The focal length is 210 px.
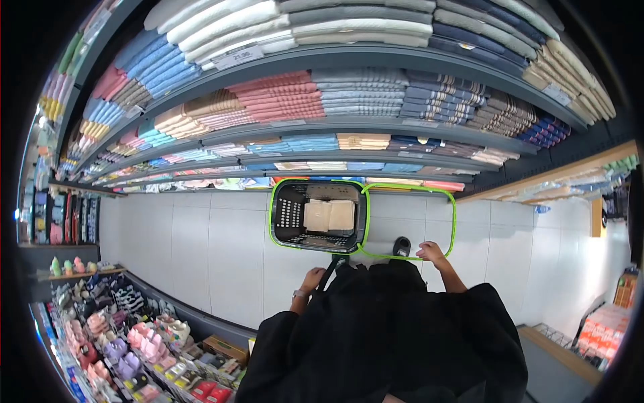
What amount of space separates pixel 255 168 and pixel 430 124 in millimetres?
932

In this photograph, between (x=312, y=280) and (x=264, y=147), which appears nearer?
(x=312, y=280)

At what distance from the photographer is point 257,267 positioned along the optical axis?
1570 millimetres

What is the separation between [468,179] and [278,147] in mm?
1030

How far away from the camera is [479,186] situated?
908 mm

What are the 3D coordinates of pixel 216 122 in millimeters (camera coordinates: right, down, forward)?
(-353, -284, 508)

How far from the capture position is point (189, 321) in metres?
1.365

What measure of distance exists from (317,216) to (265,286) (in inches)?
28.43

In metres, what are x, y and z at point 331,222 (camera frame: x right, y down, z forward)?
(-0.004, 0.053, 1.416)

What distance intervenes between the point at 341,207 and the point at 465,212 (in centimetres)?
105.2

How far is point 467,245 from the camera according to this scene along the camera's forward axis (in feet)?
4.702

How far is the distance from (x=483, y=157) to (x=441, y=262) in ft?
1.676

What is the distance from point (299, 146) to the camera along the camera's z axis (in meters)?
0.755

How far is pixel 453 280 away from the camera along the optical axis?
47.5 cm

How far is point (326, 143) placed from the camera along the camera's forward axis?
69.7 centimetres

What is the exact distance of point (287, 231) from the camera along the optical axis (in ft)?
4.281

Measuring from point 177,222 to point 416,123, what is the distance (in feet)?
7.421

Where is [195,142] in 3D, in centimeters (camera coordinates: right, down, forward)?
(-50.4, -26.7, 60.3)

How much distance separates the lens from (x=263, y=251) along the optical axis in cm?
155.2
